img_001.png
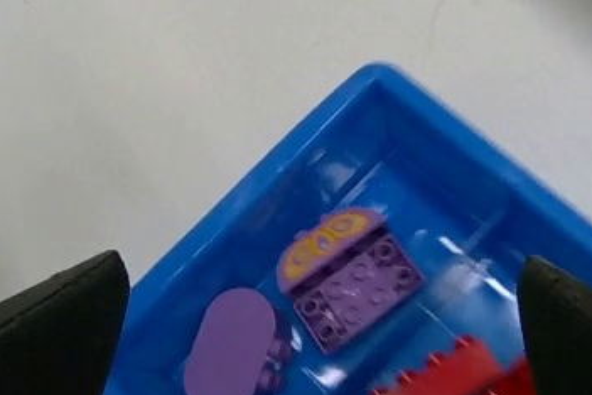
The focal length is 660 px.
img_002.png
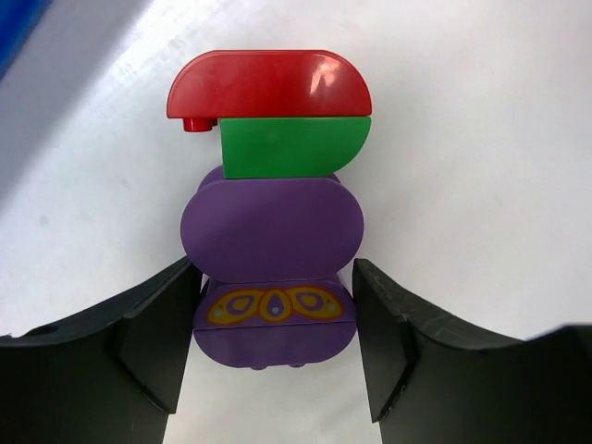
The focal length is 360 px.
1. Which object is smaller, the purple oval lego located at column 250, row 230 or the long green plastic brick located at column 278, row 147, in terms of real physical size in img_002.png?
the long green plastic brick
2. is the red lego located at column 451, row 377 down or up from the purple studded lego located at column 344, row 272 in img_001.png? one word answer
down
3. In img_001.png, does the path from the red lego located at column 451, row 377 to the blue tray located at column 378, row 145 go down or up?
up
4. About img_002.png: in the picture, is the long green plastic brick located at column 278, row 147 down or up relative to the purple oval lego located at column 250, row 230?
up
